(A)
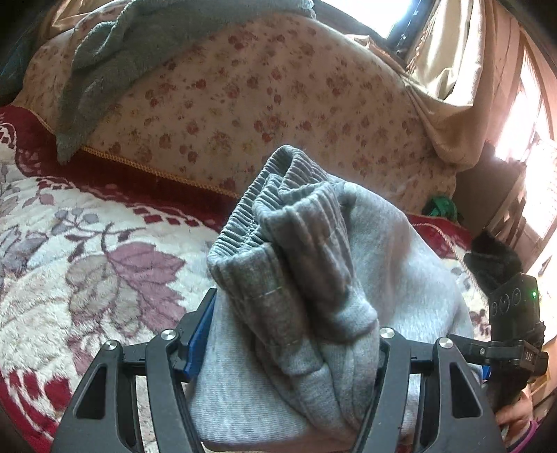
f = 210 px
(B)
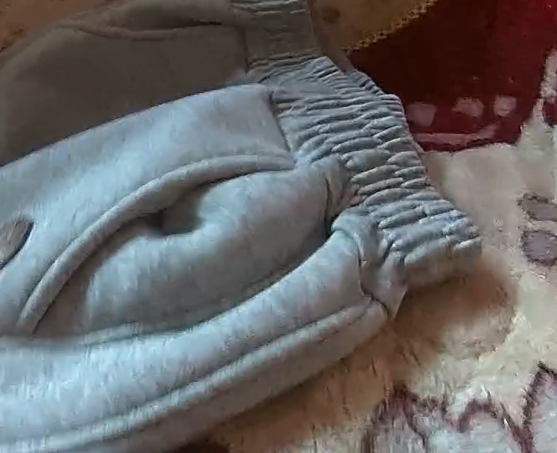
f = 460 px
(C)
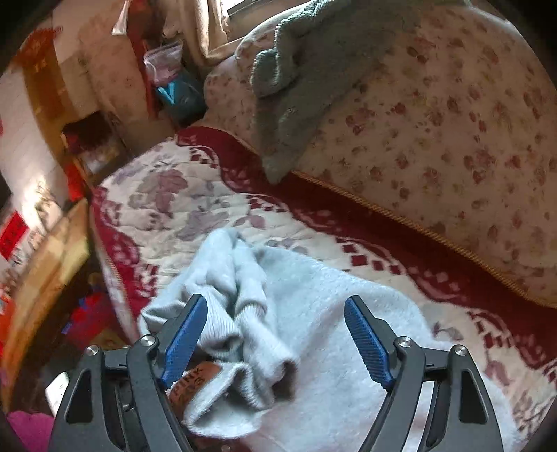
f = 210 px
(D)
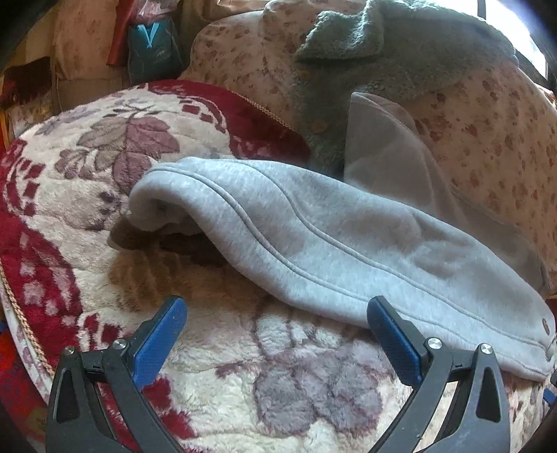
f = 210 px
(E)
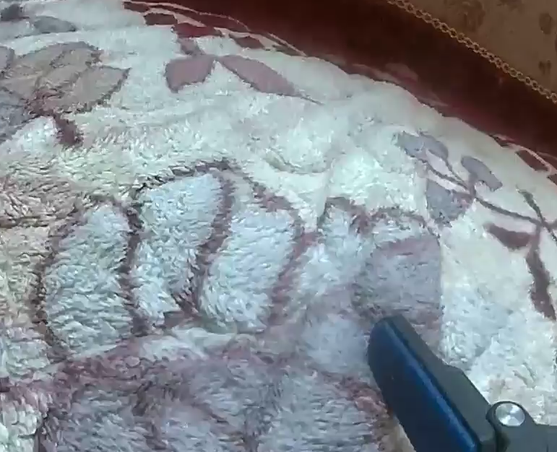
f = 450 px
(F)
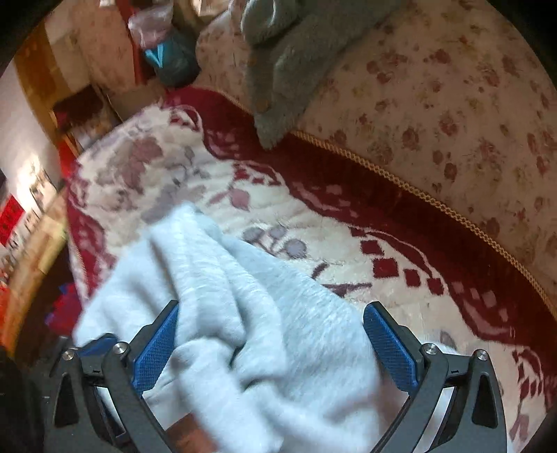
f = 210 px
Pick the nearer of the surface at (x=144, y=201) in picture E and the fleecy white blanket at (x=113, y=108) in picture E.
Pretty sure it's the surface at (x=144, y=201) in picture E.
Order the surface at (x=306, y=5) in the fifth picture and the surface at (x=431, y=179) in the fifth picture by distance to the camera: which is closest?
Should be the surface at (x=431, y=179) in the fifth picture.
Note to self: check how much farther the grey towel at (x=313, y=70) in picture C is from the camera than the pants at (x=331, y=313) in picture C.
Around 155 millimeters, I think.
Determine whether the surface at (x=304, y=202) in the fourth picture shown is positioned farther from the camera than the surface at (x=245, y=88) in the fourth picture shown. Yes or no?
no
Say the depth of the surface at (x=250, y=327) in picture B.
125 millimeters, roughly.
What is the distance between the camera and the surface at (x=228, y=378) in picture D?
Roughly 112 millimeters.
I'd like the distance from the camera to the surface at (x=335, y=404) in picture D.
Estimated at 99 millimeters.
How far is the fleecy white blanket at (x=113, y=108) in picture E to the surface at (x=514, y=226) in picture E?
Straight line: 189 millimeters.
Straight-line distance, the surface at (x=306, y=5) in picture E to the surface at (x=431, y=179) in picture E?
My estimate is 190 millimeters.
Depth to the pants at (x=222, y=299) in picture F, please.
Approximately 109 millimeters.
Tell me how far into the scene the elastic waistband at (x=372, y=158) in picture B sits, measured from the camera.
Depth: 170 millimeters.
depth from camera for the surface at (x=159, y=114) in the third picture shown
801 millimeters from the camera.
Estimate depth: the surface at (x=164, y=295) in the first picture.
188 millimeters or so.
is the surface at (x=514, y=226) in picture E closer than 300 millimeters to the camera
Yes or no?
yes
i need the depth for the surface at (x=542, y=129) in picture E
That's 325 millimeters.
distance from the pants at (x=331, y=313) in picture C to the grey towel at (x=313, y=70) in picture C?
Around 466 millimeters, point to point.
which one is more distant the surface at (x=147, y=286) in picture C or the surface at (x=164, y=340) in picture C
Looks like the surface at (x=147, y=286) in picture C.
